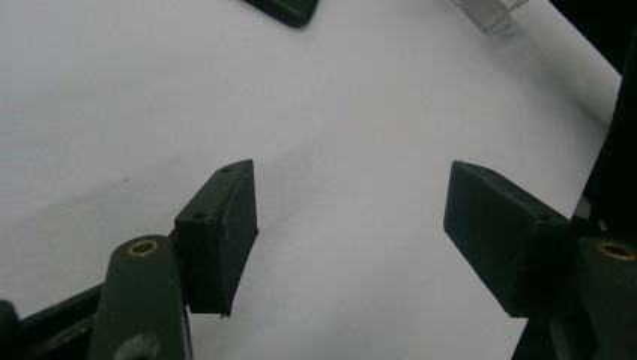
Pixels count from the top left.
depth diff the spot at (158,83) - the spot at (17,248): 48 mm
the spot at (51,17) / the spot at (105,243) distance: 113 mm
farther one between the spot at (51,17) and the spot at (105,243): the spot at (51,17)
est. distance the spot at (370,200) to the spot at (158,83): 125 mm
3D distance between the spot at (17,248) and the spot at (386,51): 241 mm
